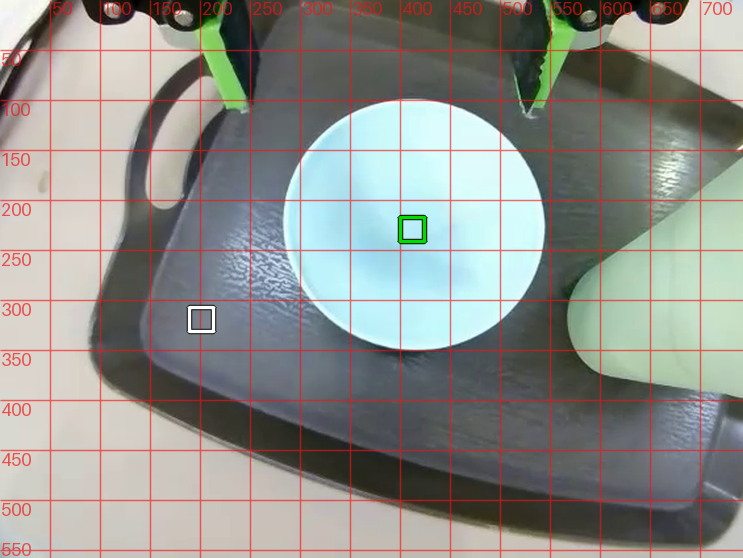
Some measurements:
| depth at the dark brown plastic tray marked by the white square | 24.2 centimeters |
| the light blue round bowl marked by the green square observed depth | 21.3 centimeters |
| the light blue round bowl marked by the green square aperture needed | 11.3 centimeters |
